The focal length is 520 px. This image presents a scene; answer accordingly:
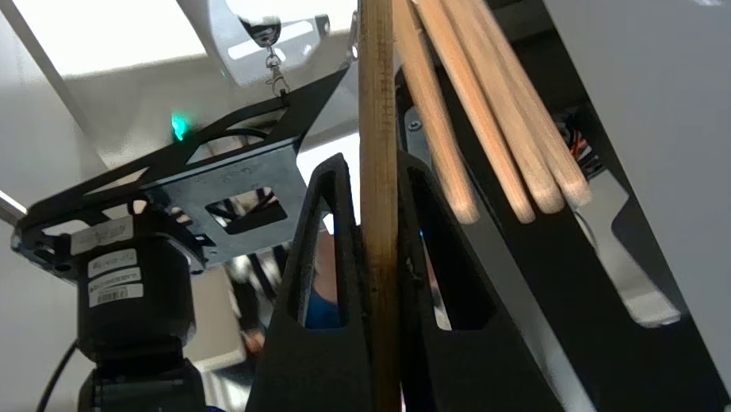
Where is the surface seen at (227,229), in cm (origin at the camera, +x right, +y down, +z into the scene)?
(-11.5, 1.9, 41.8)

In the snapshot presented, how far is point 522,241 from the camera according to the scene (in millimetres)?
290

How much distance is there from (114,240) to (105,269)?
0.02 metres

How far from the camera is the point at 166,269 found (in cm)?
36.5

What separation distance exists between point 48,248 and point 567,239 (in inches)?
14.11

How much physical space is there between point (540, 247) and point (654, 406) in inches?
3.49

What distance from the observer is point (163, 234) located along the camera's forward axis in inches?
14.47

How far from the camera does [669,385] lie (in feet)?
0.83

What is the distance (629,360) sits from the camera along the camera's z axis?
260 millimetres

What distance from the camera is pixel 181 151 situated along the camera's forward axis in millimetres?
351

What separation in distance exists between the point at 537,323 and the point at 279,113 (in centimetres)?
21.1

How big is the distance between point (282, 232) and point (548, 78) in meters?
0.23

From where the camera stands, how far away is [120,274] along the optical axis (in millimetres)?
349

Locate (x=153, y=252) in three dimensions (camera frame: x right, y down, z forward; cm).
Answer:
(-15.4, 3.4, 36.1)

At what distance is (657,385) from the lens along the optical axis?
25.4 centimetres

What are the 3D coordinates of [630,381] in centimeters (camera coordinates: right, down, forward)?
(12.5, 8.3, 25.6)

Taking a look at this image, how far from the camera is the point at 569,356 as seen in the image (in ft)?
0.87
